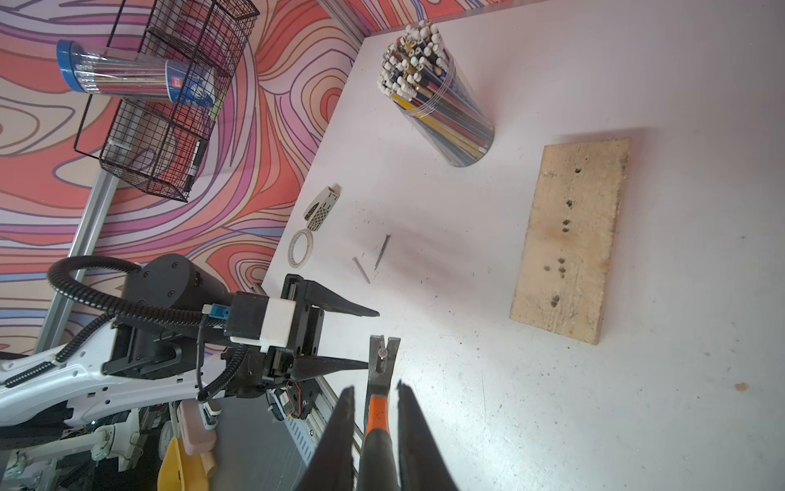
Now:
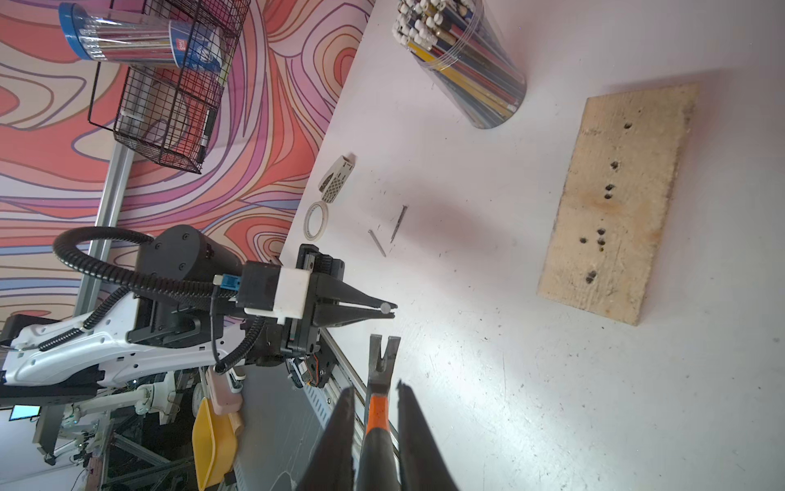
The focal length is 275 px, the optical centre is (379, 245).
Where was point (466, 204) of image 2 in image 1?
[444, 234]
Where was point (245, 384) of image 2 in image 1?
[220, 420]
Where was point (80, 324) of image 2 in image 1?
[52, 357]
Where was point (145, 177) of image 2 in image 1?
[127, 204]
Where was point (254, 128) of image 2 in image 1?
[241, 158]
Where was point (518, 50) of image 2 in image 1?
[486, 101]
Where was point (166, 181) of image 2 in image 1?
[148, 208]
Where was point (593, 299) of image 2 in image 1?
[558, 321]
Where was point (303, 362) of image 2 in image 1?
[285, 393]
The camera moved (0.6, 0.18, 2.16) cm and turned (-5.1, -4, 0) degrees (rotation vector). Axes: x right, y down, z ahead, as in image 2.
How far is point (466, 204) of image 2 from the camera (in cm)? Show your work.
In image 1: (444, 234)
Lens distortion: small
Without the rotation = (444, 234) rotated by (5.1, 4, 0) degrees = (465, 209)
Parallax in y = 209 - 204 = 5 px, too small to triangulate
Depth ~ 40.9 cm
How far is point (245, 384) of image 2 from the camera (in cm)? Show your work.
In image 1: (220, 420)
Lens distortion: small, but non-square pixels can throw off triangulation
Depth ~ 79.5 cm
